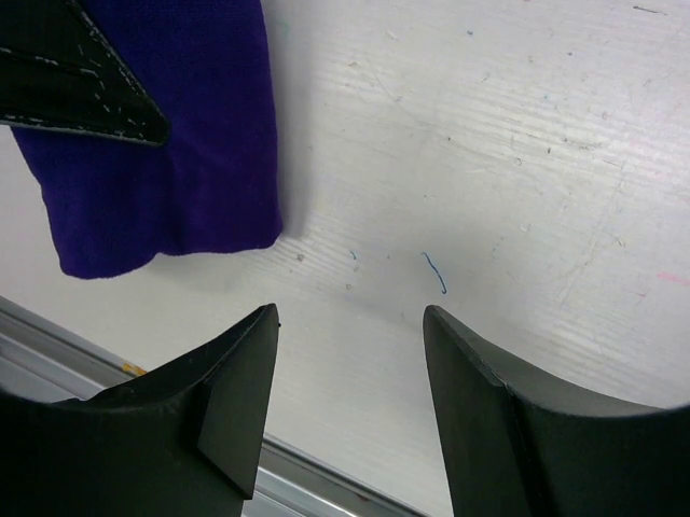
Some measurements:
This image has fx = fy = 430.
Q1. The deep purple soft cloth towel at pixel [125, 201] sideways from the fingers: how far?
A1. 10.4 cm to the left.

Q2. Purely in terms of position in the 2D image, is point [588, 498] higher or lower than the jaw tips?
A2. Lower.

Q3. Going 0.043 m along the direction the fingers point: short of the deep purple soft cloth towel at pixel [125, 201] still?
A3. Yep.

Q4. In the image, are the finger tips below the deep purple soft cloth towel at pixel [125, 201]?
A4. Yep.

